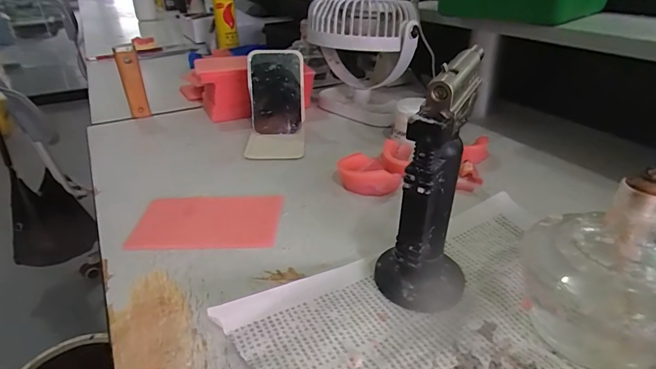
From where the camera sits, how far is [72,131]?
3.134ft

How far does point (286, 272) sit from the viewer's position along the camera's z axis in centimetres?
29.1

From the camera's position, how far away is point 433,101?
209 millimetres

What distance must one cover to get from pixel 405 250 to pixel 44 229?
52.52 inches

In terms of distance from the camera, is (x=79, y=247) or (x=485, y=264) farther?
(x=79, y=247)

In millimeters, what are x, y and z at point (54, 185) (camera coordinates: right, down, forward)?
(-842, 5, 1228)

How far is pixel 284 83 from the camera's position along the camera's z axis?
1.670 feet

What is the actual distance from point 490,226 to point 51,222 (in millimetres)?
1324

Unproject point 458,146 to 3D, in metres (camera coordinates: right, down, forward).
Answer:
(0.075, -0.022, 0.230)

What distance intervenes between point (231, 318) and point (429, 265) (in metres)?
0.14

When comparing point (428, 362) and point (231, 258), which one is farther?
point (231, 258)

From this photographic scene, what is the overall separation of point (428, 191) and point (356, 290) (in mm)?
98

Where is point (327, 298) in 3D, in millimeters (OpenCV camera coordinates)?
(0, 76, 265)

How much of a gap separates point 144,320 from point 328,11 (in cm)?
41.6

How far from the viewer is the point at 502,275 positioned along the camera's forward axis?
0.29 metres

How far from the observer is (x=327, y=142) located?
50.2 centimetres

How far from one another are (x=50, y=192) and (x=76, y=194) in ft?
0.22

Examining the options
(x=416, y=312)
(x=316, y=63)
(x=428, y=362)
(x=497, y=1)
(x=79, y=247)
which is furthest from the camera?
(x=79, y=247)

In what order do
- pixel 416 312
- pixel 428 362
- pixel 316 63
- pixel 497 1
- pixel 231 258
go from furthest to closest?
pixel 316 63 > pixel 497 1 > pixel 231 258 > pixel 416 312 > pixel 428 362

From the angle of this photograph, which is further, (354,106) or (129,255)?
(354,106)

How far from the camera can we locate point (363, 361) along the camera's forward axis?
22.5 cm

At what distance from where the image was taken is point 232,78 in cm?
52.3

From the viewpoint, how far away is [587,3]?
44.4 centimetres
